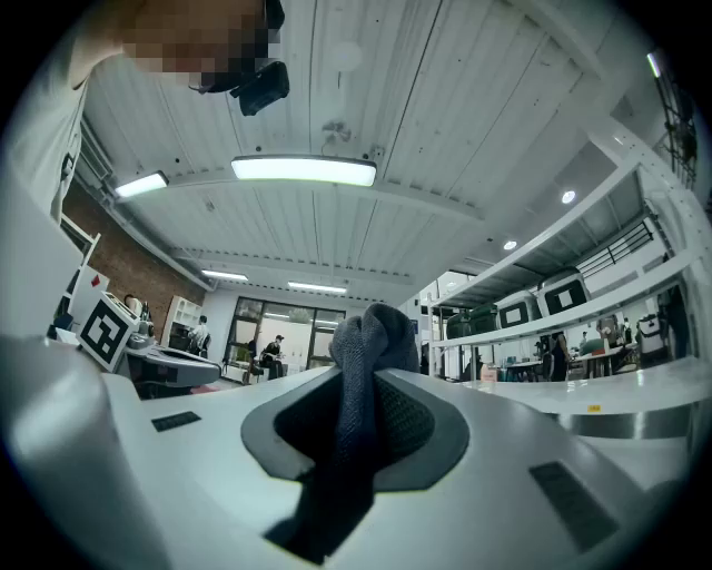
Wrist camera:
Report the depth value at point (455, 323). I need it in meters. Point (455, 323) sits about 1.477 meters away.
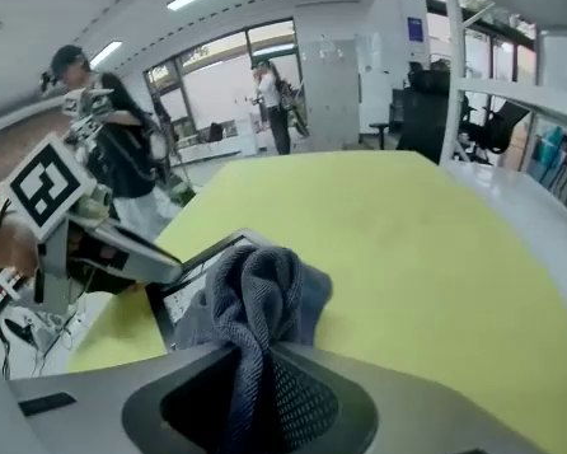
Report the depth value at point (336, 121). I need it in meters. Point (336, 121) sits about 3.193 meters away.
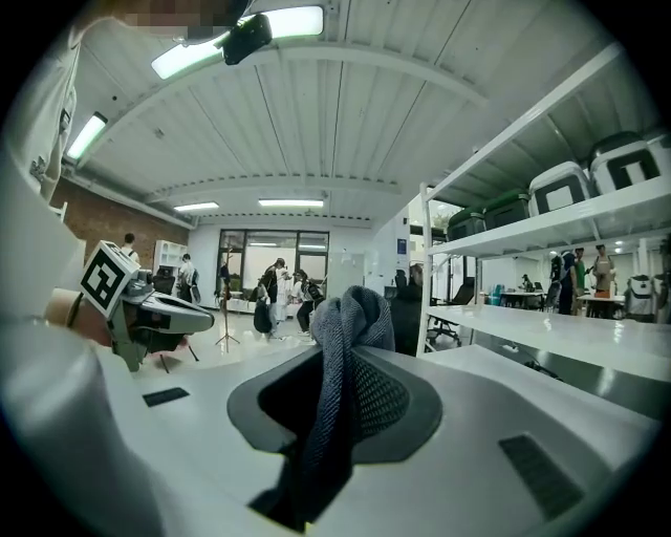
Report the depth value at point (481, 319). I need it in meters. Point (481, 319) sits about 0.610 meters away.
